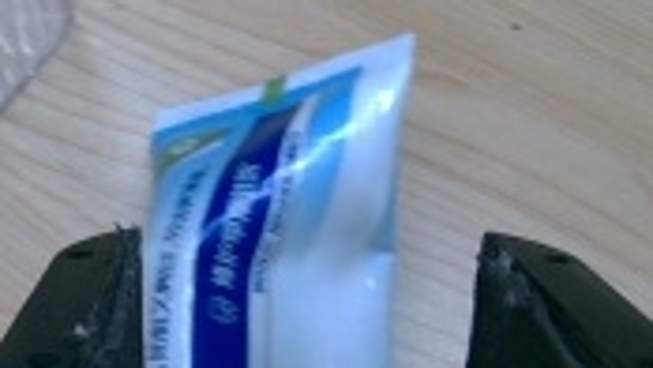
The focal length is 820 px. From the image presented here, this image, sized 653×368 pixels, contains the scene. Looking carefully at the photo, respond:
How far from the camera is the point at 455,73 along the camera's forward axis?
0.199 meters

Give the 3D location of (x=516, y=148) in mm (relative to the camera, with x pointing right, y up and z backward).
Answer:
(42, 8, -193)

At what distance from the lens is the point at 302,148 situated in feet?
0.475

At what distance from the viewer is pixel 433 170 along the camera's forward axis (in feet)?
0.611

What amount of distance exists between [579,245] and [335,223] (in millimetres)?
67

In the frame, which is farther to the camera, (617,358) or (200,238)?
(200,238)

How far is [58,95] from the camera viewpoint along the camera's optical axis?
0.579 ft

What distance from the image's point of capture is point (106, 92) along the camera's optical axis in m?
0.179

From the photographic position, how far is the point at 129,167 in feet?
0.566

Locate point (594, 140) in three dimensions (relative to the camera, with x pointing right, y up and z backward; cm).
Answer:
(6.1, 0.9, -19.8)

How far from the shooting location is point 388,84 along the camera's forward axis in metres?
0.151

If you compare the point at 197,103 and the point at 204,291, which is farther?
the point at 197,103

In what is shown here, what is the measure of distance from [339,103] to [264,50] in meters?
0.047

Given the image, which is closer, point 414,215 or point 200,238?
point 200,238

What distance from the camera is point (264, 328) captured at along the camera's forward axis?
13.4 cm

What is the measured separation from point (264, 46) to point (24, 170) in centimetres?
6.2

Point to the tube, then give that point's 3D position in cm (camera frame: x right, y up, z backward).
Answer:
(275, 343), at (-0.9, -2.7, -13.4)

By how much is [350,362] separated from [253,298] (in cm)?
2.1
